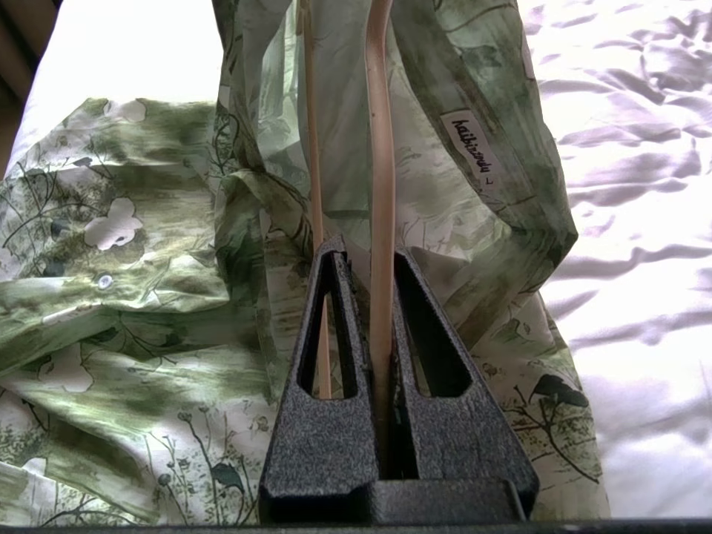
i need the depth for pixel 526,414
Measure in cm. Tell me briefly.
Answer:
Maybe 30.4 centimeters.
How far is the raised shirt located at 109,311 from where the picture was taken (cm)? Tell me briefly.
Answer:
The camera is 33.7 centimeters from the raised shirt located at 109,311.
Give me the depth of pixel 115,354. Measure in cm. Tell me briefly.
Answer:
33.5 centimeters from the camera.
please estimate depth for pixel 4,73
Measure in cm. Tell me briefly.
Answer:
Its depth is about 124.3 centimeters.
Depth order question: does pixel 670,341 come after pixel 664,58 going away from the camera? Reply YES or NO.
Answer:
NO
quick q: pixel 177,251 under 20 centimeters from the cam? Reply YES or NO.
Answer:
NO
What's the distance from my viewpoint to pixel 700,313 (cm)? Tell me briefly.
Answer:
I'd say 35.7 centimeters.
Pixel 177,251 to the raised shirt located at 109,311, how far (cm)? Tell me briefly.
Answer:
approx 7.7 centimeters
